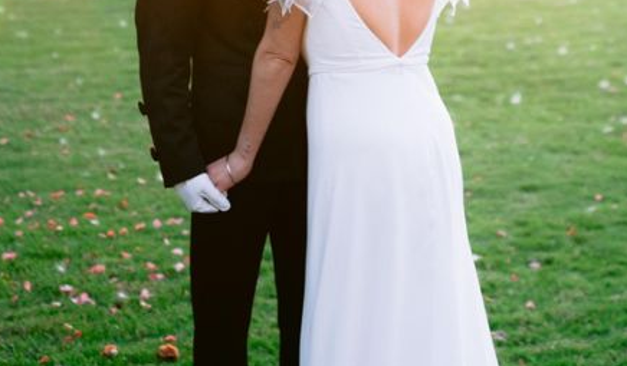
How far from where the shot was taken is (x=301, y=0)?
11.2ft

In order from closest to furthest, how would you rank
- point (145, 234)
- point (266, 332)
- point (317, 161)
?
point (317, 161) → point (266, 332) → point (145, 234)

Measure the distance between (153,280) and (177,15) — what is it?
284 centimetres

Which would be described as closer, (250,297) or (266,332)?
(250,297)

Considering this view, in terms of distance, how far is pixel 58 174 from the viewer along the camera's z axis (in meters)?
7.83

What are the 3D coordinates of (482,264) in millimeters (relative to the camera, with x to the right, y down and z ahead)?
(845, 410, 6499)

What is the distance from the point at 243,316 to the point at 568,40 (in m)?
8.04

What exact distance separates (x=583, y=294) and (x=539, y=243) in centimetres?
71

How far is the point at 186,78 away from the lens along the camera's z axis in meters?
3.60

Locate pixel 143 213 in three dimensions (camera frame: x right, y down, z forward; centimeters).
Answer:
(-96, 17, 720)

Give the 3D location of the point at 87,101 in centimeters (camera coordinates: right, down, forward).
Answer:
(-169, -61, 956)

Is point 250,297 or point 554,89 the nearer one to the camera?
point 250,297

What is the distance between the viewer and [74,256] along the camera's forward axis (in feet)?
21.4

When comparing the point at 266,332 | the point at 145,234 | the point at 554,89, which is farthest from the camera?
the point at 554,89

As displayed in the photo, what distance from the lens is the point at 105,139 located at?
8613 mm

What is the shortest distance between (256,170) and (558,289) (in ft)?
9.32

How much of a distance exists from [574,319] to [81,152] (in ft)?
12.2

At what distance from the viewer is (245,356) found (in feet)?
12.9

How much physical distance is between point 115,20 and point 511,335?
763 centimetres

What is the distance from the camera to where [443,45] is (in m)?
11.5

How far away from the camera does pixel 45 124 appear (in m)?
8.95

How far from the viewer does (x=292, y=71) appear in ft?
11.7

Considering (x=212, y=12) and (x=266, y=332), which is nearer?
(x=212, y=12)
